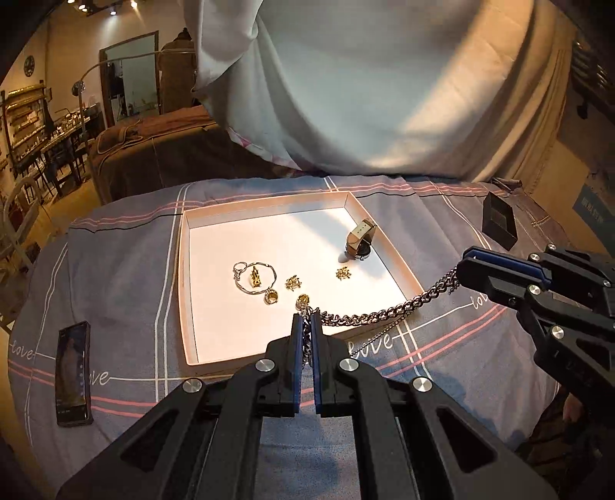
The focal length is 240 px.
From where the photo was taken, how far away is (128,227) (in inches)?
13.91

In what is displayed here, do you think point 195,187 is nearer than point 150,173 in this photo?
Yes

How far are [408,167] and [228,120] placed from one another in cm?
45.2

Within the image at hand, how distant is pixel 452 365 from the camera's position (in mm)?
251

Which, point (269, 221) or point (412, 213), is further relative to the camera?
point (412, 213)

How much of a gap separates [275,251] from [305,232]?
0.07m

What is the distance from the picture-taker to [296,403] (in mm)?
67

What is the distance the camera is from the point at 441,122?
0.41 metres

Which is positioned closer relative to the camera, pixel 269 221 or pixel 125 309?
pixel 125 309

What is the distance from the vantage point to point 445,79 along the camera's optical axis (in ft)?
1.11

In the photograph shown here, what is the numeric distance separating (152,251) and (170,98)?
8.717ft

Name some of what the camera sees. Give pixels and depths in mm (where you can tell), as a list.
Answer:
- heavy silver chain necklace (381, 315)
- shallow pink-rimmed tray (185, 292): 259 mm
- cream-strapped watch (359, 242)
- small black box (499, 221)
- dark phone (73, 381)

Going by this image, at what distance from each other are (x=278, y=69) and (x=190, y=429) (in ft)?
1.77

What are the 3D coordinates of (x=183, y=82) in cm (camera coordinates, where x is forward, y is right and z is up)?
(172.8, -132.0, 188.9)

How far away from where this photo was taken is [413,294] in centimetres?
30.8

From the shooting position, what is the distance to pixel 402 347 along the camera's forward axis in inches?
10.76

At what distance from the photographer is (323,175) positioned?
1.989 feet

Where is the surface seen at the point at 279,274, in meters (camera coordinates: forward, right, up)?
(0.322, -0.039, -0.022)
